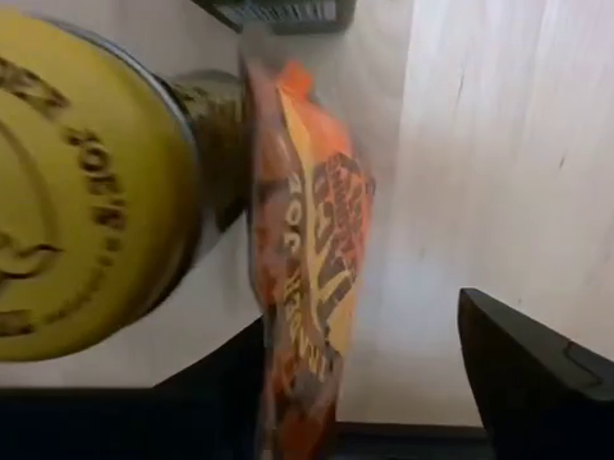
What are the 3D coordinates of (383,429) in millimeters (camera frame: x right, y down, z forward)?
(36, 94, 190)

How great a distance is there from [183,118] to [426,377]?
0.537 ft

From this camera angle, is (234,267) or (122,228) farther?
(234,267)

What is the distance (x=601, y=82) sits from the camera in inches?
5.74

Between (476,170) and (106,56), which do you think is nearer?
(106,56)

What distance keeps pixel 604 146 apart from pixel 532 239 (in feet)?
0.15

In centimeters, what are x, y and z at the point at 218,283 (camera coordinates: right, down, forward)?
(-3.7, 2.2, 17.8)

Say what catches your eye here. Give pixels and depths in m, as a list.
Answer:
- orange packet (307,256): 0.073 m

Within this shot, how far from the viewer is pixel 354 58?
0.15 meters

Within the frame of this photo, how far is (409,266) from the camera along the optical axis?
171 mm

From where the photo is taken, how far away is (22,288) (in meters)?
0.06

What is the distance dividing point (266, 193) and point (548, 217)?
5.63 inches

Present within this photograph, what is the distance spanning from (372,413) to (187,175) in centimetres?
16.6

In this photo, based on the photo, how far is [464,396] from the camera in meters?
0.19

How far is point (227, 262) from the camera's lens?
175 mm

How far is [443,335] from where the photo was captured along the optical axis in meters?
0.18

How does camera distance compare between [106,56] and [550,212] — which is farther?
[550,212]

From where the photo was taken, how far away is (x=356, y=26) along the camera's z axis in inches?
5.79
